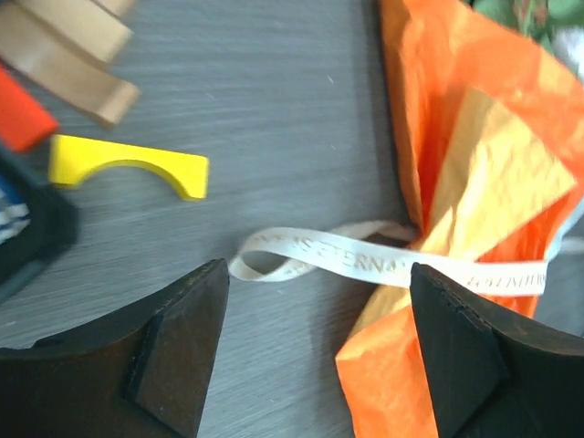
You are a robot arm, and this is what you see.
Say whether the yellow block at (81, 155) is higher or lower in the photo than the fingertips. Higher.
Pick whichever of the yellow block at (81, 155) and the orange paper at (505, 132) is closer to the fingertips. The yellow block.
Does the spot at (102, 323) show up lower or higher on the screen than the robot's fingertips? Lower.
